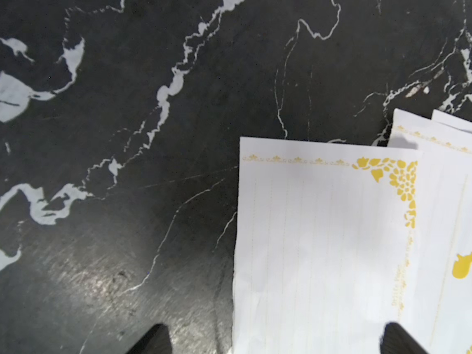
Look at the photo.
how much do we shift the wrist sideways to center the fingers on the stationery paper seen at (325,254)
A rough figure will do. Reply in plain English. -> Should be 26 mm to the right.
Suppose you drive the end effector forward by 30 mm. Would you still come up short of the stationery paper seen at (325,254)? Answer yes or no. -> yes
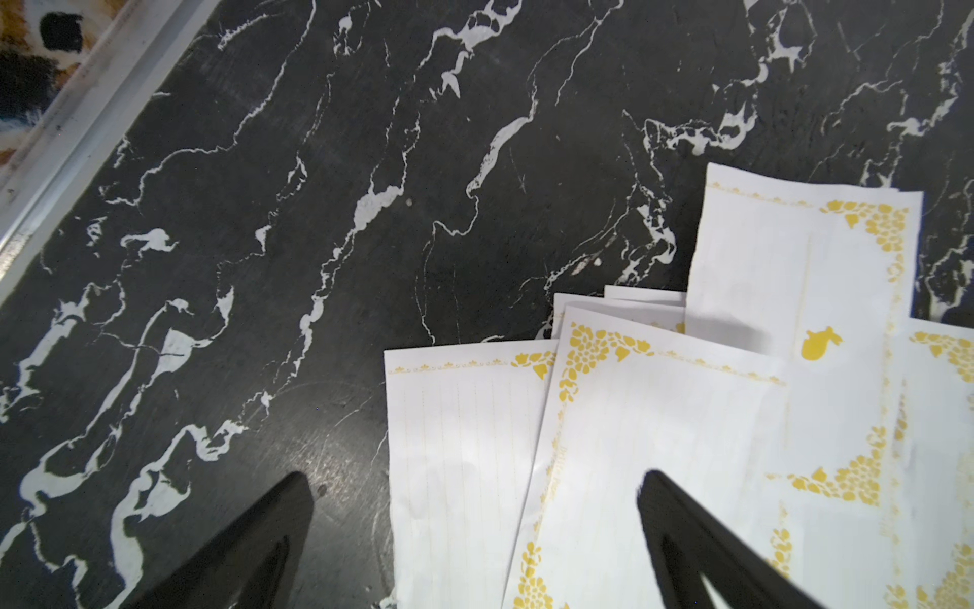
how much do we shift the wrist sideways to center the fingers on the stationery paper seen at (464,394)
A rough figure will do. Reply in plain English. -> Should be 6 mm to the left.
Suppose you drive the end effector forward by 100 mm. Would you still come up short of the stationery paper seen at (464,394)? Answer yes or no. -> no
